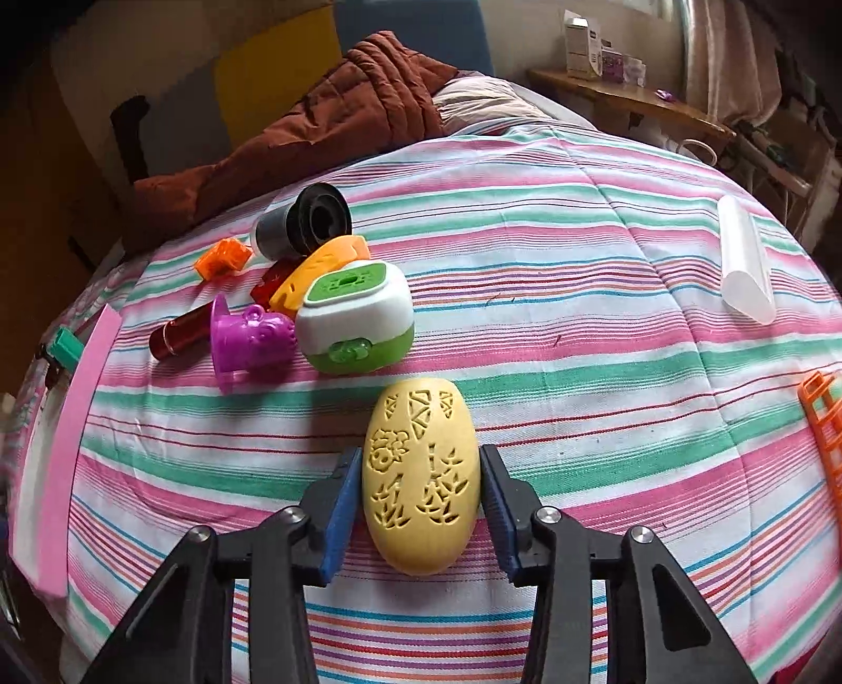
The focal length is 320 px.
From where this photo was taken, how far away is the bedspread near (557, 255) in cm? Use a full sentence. Relative to the camera, the bedspread near (557, 255) sits at a depth of 18.4 cm.
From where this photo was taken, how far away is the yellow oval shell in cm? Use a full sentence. Relative to the camera, the yellow oval shell sits at a depth of 10.3 cm.
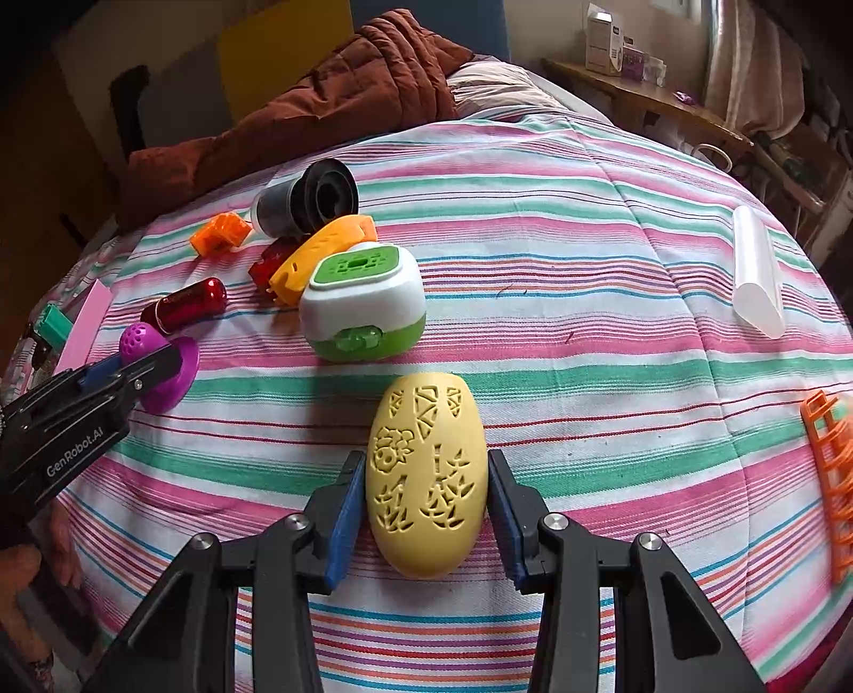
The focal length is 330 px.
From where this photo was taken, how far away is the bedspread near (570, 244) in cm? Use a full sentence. Relative to the camera, the bedspread sits at a depth of 18.1 cm.
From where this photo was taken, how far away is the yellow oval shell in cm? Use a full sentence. Relative to the camera, the yellow oval shell sits at a depth of 9.8 cm.
